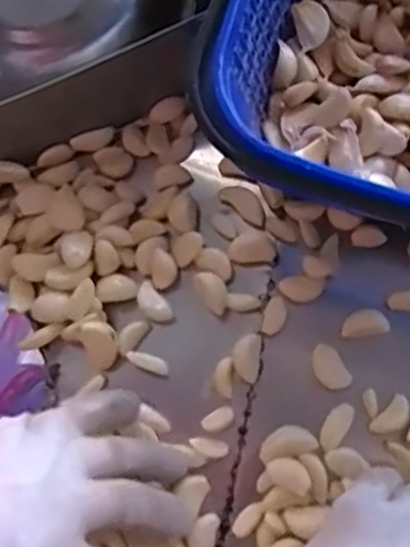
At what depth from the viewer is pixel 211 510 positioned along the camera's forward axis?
44.5 cm

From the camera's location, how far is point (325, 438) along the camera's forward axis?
439 millimetres

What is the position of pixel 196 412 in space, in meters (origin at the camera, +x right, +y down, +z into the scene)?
(-0.003, 0.083, 0.458)

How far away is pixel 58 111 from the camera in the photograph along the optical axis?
0.469 metres

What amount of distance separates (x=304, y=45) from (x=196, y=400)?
0.749ft

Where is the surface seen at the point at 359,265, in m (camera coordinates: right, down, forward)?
(0.102, -0.005, 0.461)

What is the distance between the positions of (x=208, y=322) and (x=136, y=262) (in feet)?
0.207

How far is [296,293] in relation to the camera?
1.512 ft

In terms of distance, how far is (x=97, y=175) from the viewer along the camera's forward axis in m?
0.505

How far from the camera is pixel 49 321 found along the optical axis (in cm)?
47.8

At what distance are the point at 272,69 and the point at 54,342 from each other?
0.737 feet

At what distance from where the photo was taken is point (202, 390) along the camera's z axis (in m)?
0.460

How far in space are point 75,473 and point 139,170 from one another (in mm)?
203

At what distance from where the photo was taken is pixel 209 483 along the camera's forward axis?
1.468ft

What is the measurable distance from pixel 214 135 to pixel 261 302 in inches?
6.56

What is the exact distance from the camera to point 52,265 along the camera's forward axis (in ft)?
1.596

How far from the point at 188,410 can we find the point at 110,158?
18.0 cm

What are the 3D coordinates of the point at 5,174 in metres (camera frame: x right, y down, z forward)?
(-0.136, -0.070, 0.506)
